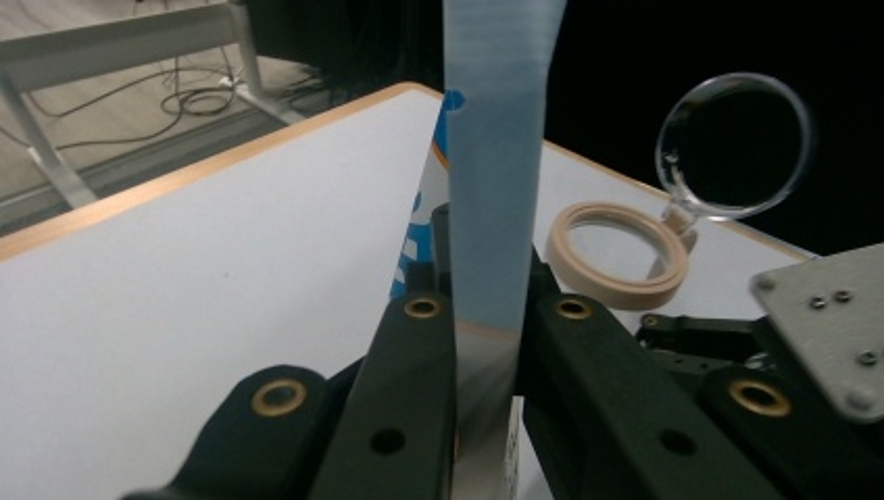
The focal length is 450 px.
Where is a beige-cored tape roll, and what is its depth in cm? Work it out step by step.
Location: (624, 294)
Edge pixels: (553, 227), (679, 283)
Size in the image = sqrt((679 - 553)^2 + (283 - 227)^2) = 138 px
True size ≈ 7.4 cm
Depth = focal length * true size / size in the image = 450 * 7.4 / 138 = 24.1 cm
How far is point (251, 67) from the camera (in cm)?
185.4
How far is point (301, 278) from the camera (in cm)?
35.1
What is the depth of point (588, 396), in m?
0.059
